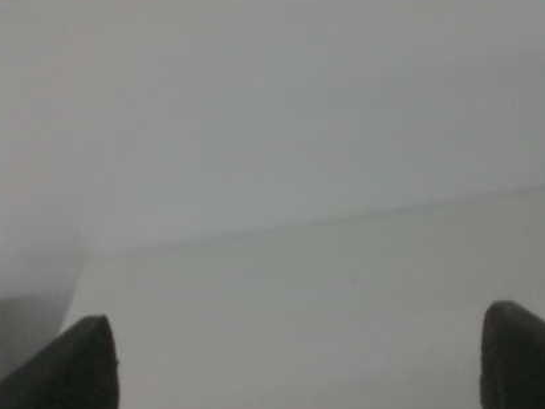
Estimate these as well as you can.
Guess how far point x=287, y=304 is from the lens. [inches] 23.2 in
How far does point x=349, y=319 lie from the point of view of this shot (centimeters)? 55.3 cm
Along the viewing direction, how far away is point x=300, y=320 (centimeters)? 56.3 cm
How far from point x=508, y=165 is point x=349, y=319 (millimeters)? 293 mm
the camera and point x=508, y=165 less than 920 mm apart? yes
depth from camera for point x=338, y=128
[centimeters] 66.5 cm
